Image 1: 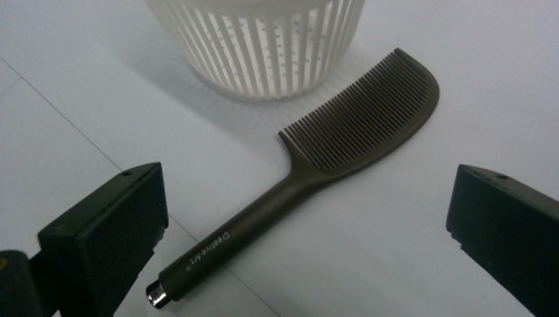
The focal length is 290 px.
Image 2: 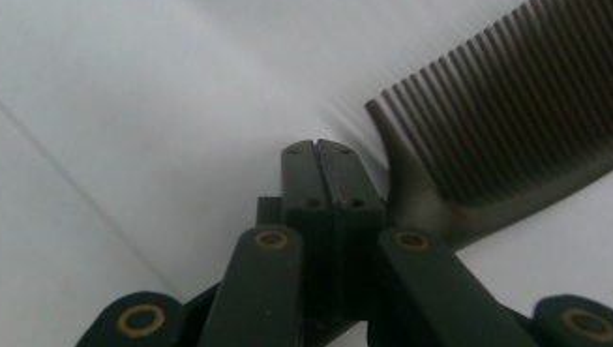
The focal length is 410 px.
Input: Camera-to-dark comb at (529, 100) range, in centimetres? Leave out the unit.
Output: 9.7
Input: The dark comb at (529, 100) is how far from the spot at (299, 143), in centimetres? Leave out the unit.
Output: 5.8
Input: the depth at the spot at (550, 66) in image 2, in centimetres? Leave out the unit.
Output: 9.7
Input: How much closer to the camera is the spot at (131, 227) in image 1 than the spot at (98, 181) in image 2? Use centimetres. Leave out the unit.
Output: 4.4
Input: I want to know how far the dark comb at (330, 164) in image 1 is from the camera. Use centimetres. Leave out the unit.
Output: 17.2
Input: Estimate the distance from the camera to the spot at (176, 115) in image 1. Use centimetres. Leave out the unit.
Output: 19.9
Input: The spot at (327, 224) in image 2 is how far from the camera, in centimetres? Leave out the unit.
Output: 7.8
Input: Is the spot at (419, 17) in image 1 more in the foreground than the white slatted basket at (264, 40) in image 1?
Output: no
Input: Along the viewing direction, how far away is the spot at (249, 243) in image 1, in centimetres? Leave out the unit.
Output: 16.3
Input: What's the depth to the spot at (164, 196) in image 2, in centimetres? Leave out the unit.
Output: 11.6
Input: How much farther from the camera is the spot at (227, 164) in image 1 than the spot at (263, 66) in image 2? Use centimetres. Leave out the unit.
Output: 6.9
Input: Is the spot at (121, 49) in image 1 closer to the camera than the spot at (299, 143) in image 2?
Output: no
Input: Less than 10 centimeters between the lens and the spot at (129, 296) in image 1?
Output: no
